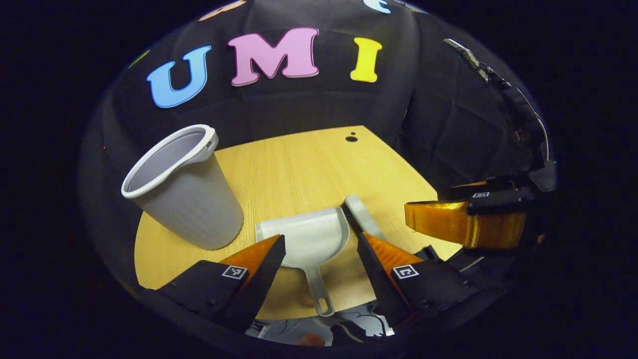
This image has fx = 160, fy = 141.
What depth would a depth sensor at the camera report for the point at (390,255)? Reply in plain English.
From the viewpoint of this photo, the point at (390,255) is 3.8 inches away.
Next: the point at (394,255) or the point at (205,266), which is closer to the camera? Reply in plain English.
Checking the point at (394,255) against the point at (205,266), the one with less depth is the point at (205,266).
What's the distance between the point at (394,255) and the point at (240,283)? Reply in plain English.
The point at (240,283) lies at a distance from the point at (394,255) of about 4.0 inches.
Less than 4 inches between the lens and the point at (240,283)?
Yes
